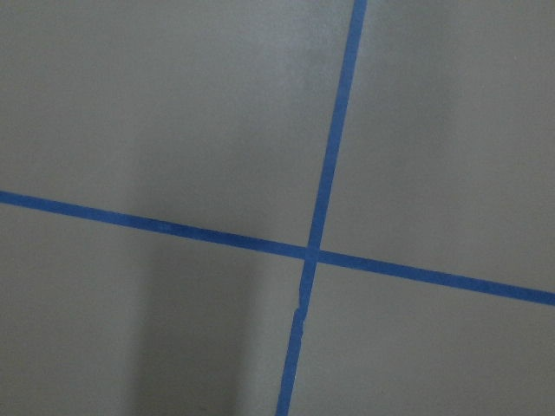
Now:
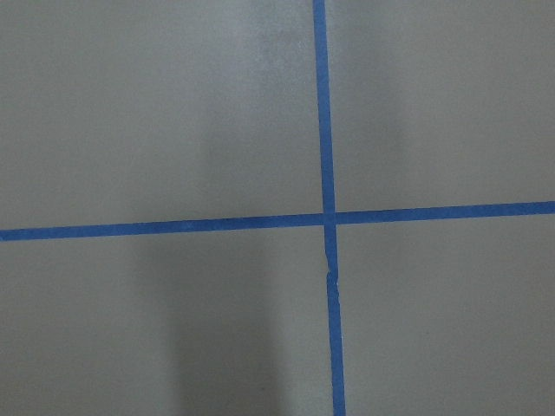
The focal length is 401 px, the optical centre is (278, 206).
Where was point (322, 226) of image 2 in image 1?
[302, 260]
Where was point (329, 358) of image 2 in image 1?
[278, 394]
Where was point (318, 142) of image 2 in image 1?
[319, 174]
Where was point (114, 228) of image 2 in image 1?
[91, 211]
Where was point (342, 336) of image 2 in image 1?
[295, 376]
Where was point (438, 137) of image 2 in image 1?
[442, 199]
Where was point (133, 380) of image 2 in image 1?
[76, 368]
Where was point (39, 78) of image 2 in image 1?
[47, 36]
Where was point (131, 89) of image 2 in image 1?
[140, 72]
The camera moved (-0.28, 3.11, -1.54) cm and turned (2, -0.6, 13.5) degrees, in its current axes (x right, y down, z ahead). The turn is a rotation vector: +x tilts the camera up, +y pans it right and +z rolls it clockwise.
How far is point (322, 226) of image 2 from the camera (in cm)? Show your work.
Match in image 1: (302, 260)
Lens distortion: small
With the camera's turn undone = (302, 260) rotated by (-2, 0.6, -13.5) degrees = (320, 267)
Disparity in y = 267 - 226 = 41 px
Pixels from centre = 267 - 206 = 61 px
Depth = (focal length · move down - pixels from centre · move ahead) / disparity = (401 · 3.11 - 61 · (-1.54)) / 41 = (1247.11 - (-93.94)) / 41 = 1341.05 / 41 = 32.7 cm
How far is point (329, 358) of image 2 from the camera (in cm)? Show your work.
Match in image 1: (278, 394)
Lens distortion: small
With the camera's turn undone = (278, 394) rotated by (-2, 0.6, -13.5) degrees = (329, 406)
Disparity in y = 406 - 358 = 48 px
Pixels from centre = 406 - 206 = 200 px
Depth = (focal length · move down - pixels from centre · move ahead) / disparity = (401 · 3.11 - 200 · (-1.54)) / 48 = (1247.11 - (-308)) / 48 = 1555.11 / 48 = 32.4 cm
